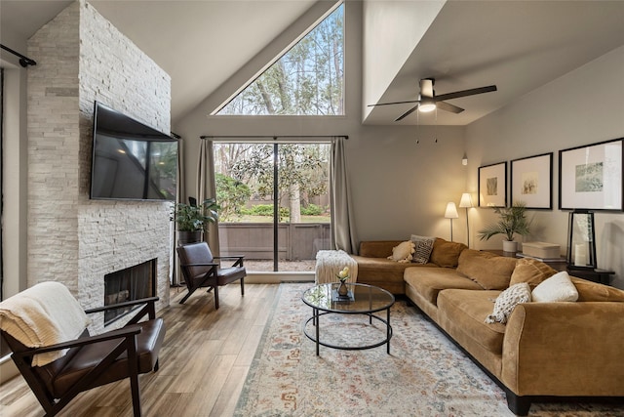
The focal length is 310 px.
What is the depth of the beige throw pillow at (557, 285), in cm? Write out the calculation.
Edge pixels: (531, 294), (578, 293)
Real size ≈ 33.5 cm
Apparent size = sqrt((578 - 531)^2 + (294 - 293)^2) = 47 px
Distance = focal length * real size / apparent size = 310 * 33.5 / 47 = 221.0 cm
